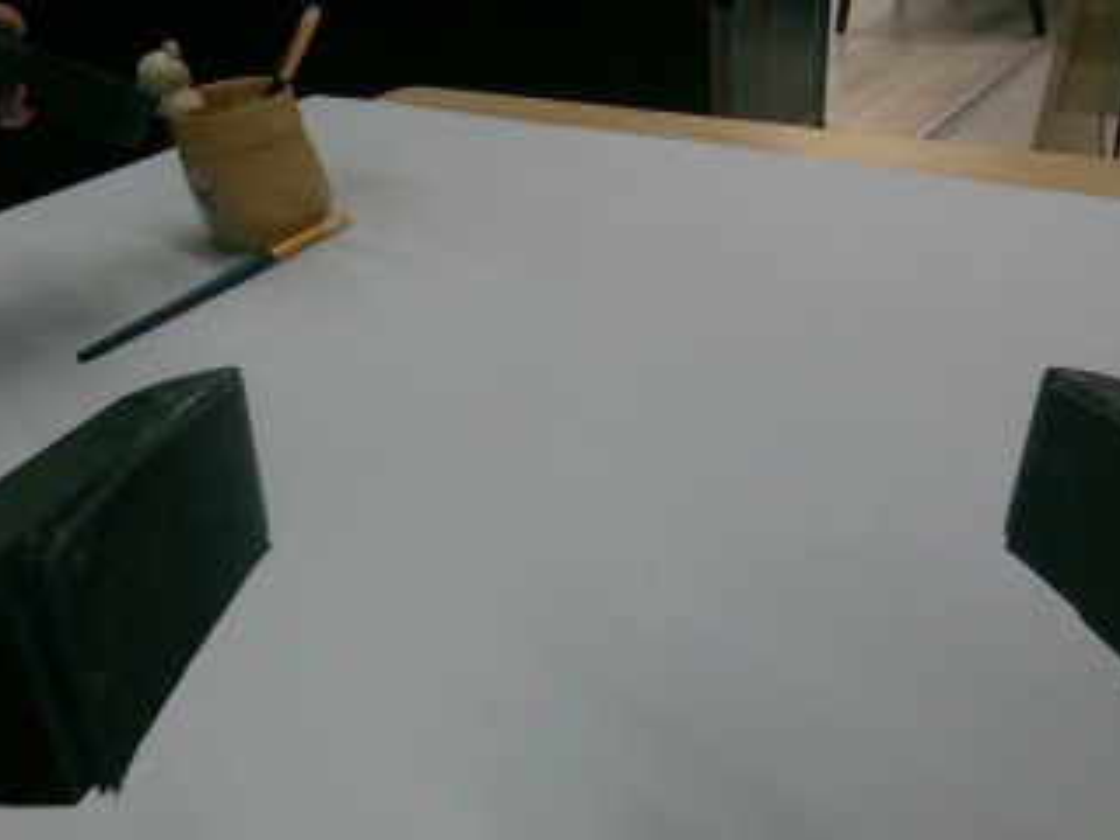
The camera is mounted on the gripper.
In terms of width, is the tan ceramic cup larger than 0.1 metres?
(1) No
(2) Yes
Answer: 1
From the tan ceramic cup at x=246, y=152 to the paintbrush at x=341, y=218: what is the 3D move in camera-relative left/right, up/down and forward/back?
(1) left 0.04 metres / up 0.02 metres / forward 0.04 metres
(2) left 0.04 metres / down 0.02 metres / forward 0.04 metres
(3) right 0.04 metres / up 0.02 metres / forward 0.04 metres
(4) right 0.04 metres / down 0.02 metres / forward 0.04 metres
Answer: 4
